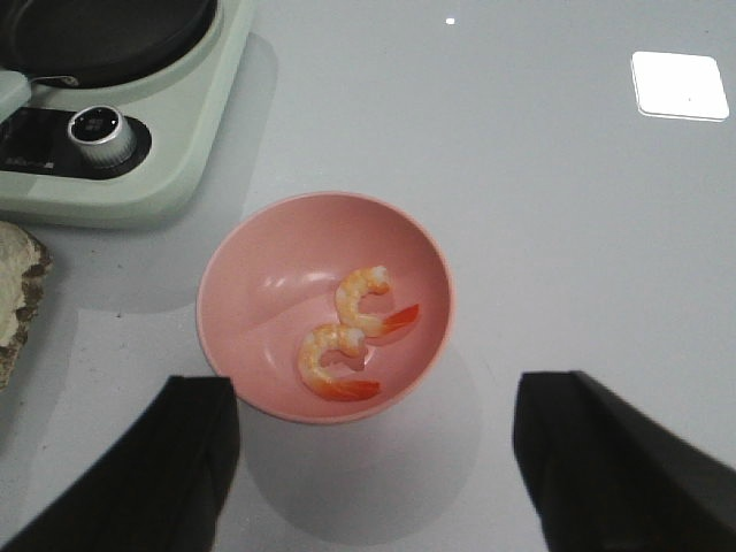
How much distance separates the camera from the spot at pixel (171, 147) in centimeters? -> 34.9 cm
What's the distance from my viewpoint to the spot at pixel (106, 163) in centimeters? -> 33.6 cm
Find the depth of the spot at pixel (101, 487). Use centimeters. -> 7.8 cm
How far off is the spot at pixel (592, 355) from whoever took this picture in centimeters? -> 34.1 cm
